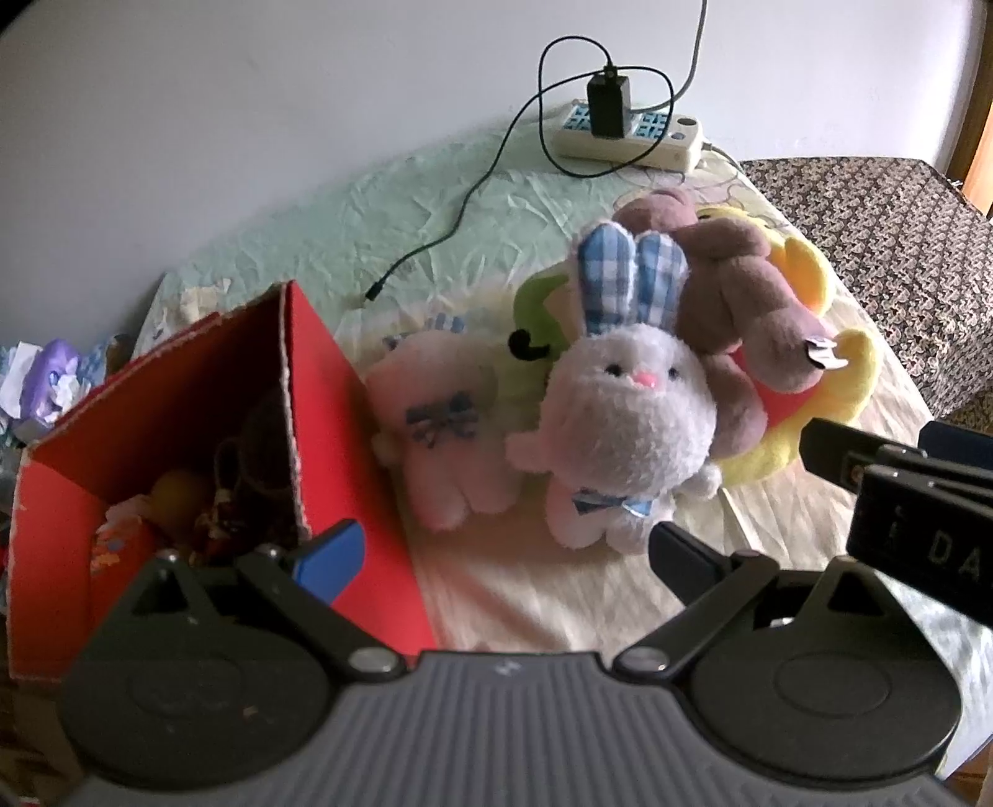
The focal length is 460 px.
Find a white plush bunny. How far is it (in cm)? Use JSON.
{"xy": [622, 438], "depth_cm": 16.3}
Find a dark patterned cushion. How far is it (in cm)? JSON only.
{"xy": [877, 242], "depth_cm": 48.7}
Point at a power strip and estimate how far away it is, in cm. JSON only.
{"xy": [681, 149], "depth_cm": 38.9}
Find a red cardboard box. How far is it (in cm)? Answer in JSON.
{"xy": [160, 416], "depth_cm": 24.5}
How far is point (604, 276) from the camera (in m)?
0.176
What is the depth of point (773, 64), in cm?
45.6
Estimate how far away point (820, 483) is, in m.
0.237
